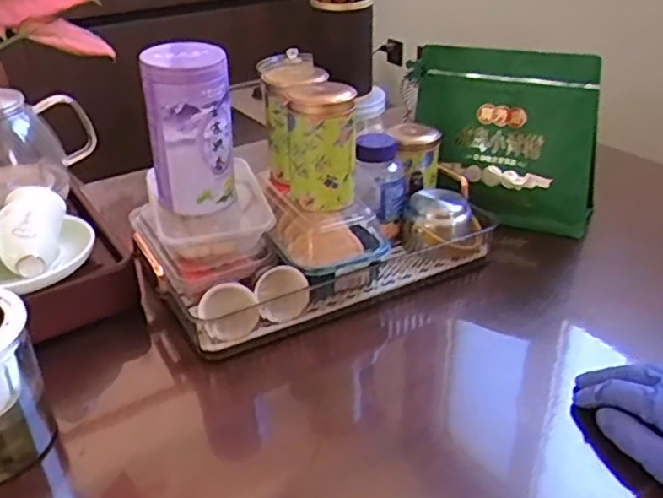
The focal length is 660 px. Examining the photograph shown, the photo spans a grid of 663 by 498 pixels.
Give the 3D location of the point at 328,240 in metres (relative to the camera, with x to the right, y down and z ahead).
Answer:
(-0.003, -0.008, 0.692)

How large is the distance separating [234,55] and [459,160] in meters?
1.602

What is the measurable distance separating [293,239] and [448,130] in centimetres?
31.4

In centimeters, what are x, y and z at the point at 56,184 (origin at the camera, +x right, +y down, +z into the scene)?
(-34.1, -8.0, 82.3)

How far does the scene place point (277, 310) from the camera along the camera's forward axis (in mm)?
636

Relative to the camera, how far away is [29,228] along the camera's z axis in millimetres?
624

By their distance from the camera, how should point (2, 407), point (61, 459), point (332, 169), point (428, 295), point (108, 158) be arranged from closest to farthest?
point (2, 407) → point (61, 459) → point (332, 169) → point (428, 295) → point (108, 158)

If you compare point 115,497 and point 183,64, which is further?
point 115,497

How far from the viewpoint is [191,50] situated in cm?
62.6

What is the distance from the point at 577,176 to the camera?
80.9 centimetres

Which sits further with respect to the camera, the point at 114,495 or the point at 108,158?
the point at 108,158

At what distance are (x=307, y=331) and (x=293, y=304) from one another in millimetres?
42

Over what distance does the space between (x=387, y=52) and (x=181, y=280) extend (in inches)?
79.70

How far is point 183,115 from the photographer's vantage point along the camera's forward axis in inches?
24.24

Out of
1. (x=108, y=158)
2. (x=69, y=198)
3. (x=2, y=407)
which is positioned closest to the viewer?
(x=2, y=407)

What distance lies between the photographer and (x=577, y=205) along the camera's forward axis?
2.697ft

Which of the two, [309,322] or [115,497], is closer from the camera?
[309,322]

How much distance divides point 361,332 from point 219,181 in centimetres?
21.9

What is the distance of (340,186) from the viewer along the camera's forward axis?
65.8cm

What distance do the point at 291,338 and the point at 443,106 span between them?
0.388m

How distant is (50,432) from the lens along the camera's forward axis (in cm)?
55.6

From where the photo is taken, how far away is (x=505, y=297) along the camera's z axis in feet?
3.016

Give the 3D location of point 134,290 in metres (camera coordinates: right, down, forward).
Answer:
(-0.210, 0.045, 0.707)
